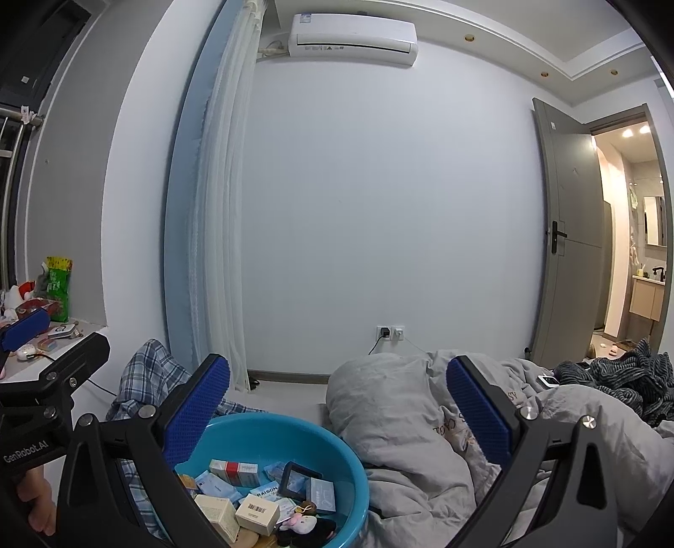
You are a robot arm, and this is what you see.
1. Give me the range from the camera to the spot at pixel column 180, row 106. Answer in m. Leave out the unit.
0.760
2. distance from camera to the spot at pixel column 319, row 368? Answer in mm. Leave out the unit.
1542
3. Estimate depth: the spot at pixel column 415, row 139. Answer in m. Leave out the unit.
1.330
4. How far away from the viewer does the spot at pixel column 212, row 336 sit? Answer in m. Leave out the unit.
0.898
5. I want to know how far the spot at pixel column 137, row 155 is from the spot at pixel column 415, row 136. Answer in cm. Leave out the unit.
142.4
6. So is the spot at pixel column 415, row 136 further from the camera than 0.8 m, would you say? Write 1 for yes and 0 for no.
1
